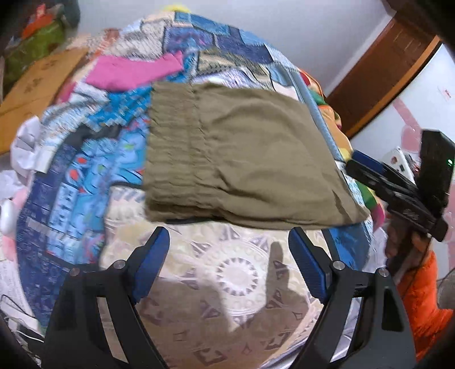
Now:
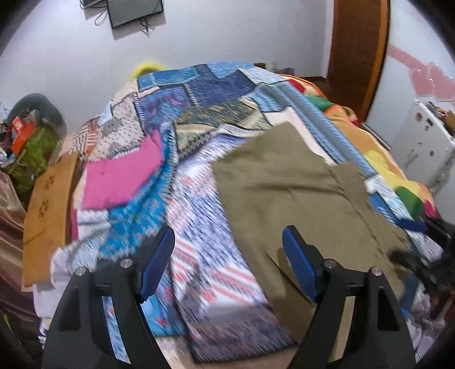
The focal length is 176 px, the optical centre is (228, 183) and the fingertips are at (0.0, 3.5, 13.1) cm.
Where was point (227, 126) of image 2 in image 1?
[247, 69]
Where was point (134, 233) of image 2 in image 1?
[132, 109]
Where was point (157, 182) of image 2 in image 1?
[171, 82]
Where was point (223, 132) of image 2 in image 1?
[243, 70]
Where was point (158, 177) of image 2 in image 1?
[172, 80]
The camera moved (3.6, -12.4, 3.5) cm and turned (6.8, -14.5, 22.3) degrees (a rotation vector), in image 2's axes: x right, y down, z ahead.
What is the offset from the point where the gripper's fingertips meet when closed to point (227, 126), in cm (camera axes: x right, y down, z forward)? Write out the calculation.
In image 1: (247, 69)
Lens distortion: too large to triangulate
Depth by eye: about 32.6 cm
Right of the camera: about -0.2 cm
Down from the camera: about -10.9 cm
Offset = (right, down, depth) - fingertips = (-0.2, -10.9, 32.6) - (0.0, 3.5, 13.1) = (-0.2, -14.4, 19.5) cm
Is that point where the fingertips would close? no
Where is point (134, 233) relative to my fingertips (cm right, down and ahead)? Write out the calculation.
In image 1: (132, 109)
Lens distortion: too large to triangulate
Depth by eye: about 26.5 cm
Right of the camera: about -16.4 cm
Down from the camera: about 8.8 cm
Offset = (right, down, depth) - fingertips = (-16.4, 8.8, 26.5) - (0.0, 3.5, 13.1) = (-16.4, 5.3, 13.4) cm
Is that point where the fingertips would close? no
